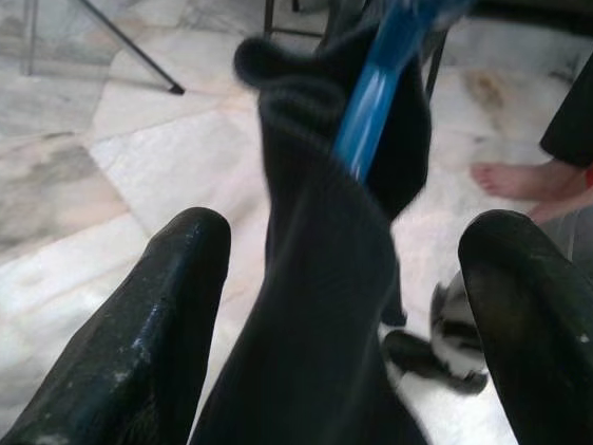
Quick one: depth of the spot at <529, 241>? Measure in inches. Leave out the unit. 3.1
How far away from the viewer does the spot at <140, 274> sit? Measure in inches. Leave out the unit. 2.8
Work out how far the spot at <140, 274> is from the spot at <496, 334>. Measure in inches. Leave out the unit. 2.7
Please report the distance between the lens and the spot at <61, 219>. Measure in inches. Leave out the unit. 35.8
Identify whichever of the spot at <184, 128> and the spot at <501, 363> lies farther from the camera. spot at <184, 128>
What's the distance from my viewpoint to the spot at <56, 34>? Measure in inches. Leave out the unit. 47.5
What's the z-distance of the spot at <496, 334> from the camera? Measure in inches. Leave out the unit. 3.3
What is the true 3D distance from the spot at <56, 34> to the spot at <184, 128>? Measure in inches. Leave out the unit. 20.9
